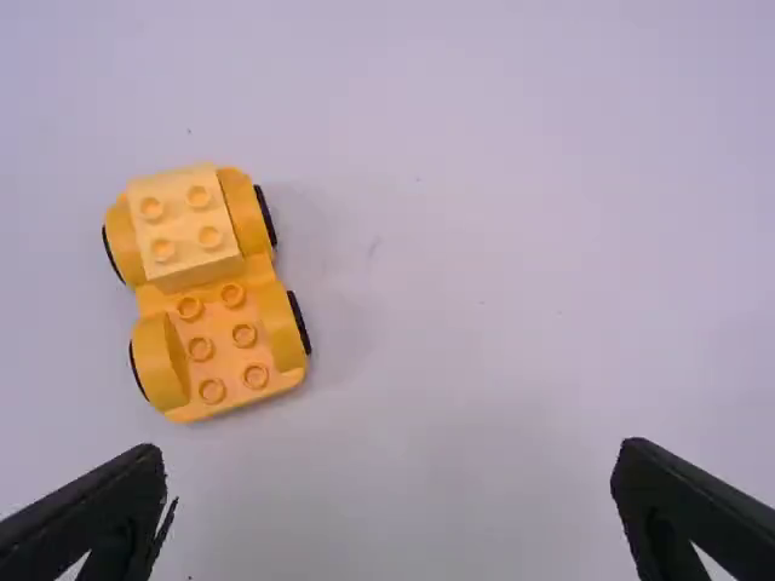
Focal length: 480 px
Turn the image a quarter turn counterclockwise. Which of the yellow car or the light yellow block seen at x=184, y=230 would then be further right?
(A) the yellow car (B) the light yellow block

A

From the point of view of a person staring straight into this camera, is the light yellow block seen at x=184, y=230 toward their left or right?
(A) right (B) left

A

